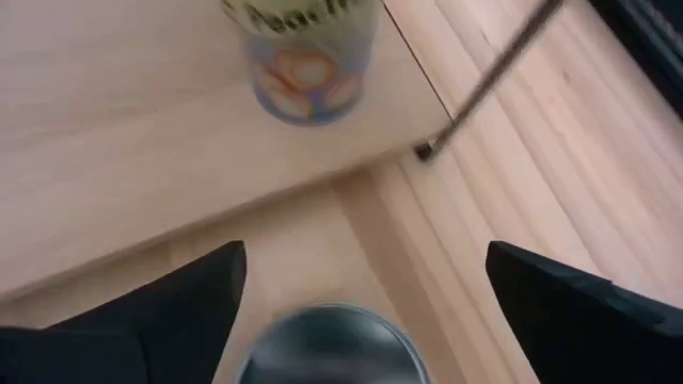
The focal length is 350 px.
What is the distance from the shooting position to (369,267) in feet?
0.699

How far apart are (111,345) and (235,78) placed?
17.7 centimetres

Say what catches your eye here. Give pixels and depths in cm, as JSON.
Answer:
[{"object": "grey-topped can", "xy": [332, 341], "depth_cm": 18.6}]

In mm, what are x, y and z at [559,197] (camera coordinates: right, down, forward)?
(152, 2, 237)

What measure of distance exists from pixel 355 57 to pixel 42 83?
0.181 m

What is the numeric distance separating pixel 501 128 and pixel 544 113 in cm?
3.9

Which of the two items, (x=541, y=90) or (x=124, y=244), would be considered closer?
(x=124, y=244)

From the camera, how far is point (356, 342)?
0.187 metres

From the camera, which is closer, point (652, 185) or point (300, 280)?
point (300, 280)

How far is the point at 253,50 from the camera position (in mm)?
137

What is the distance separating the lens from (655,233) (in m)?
0.234

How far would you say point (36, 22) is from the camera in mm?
205

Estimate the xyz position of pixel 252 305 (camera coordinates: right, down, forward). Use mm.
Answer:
(-50, 64, 201)

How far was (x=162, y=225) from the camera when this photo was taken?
6.70 inches

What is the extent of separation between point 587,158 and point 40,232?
33.7cm

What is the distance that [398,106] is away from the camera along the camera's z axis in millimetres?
200

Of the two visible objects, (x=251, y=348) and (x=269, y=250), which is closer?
(x=251, y=348)

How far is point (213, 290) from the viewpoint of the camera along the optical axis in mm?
83
